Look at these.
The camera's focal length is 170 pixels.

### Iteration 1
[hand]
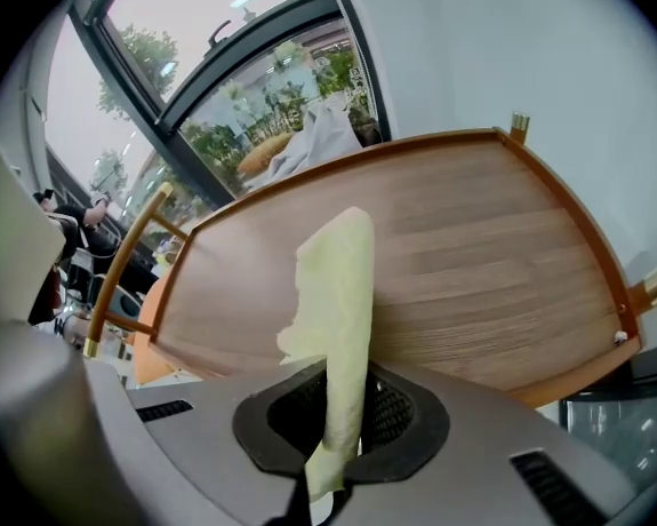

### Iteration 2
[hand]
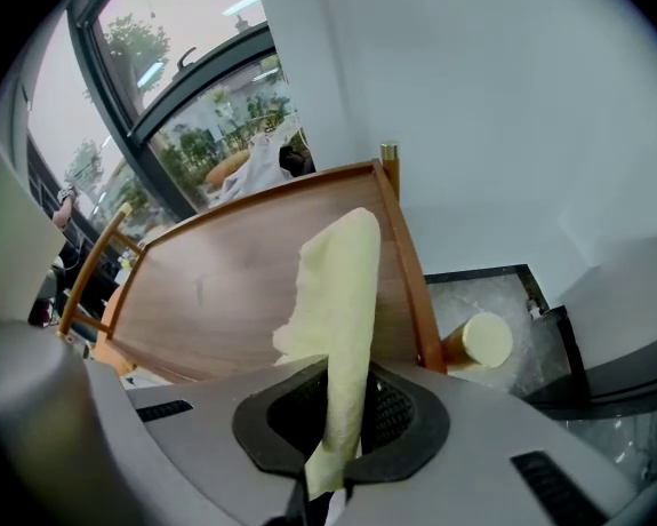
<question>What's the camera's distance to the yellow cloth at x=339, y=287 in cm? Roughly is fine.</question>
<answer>The camera is 9 cm from the yellow cloth at x=339, y=287.</answer>
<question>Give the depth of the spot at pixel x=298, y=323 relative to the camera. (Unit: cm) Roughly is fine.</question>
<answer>It's about 13 cm away.</answer>
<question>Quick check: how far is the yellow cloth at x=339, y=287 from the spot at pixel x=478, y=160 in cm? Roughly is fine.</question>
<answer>They're about 55 cm apart.</answer>
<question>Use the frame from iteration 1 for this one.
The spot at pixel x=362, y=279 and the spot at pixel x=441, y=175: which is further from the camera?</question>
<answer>The spot at pixel x=441, y=175 is the farther one.</answer>
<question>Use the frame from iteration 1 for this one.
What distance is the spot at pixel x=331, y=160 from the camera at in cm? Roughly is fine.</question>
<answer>Around 24 cm.</answer>
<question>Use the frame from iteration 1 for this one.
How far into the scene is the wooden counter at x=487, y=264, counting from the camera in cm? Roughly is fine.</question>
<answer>About 9 cm.</answer>
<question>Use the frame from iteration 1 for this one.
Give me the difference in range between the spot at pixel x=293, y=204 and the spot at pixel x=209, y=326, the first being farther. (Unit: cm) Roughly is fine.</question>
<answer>The spot at pixel x=293, y=204 is farther by 5 cm.</answer>
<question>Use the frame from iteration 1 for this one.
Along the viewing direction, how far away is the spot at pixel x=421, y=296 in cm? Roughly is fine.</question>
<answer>11 cm.</answer>
